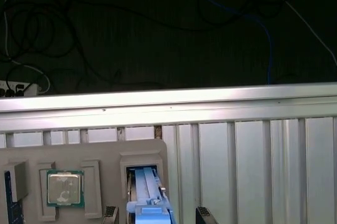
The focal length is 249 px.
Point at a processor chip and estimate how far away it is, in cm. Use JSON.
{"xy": [63, 187], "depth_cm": 24.7}
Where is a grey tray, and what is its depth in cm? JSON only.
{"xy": [131, 148], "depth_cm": 26.1}
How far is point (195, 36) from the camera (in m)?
1.097
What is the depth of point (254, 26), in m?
1.104
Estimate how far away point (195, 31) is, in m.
1.096
